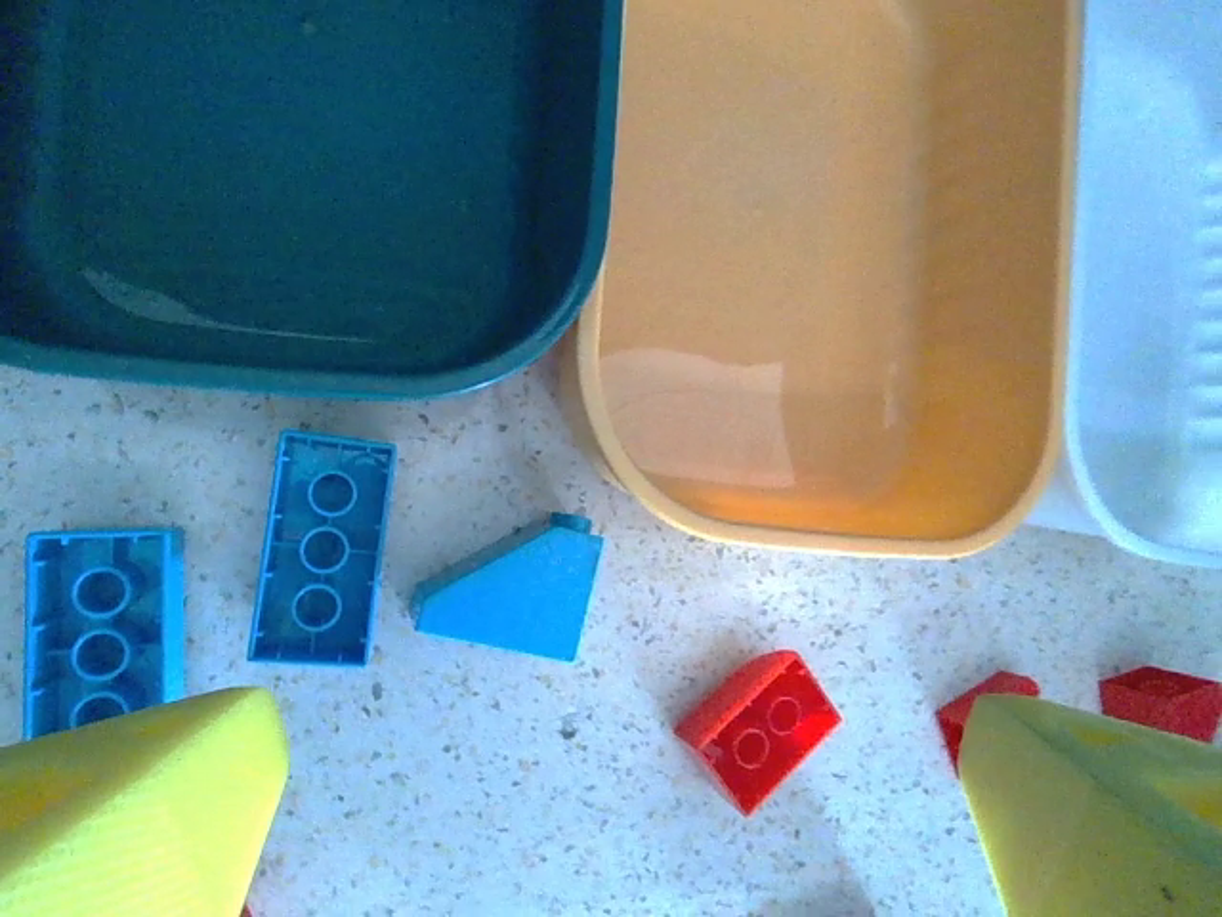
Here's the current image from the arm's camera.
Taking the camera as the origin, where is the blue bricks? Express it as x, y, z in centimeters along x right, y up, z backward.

(-8.1, -2.6, -20.8)

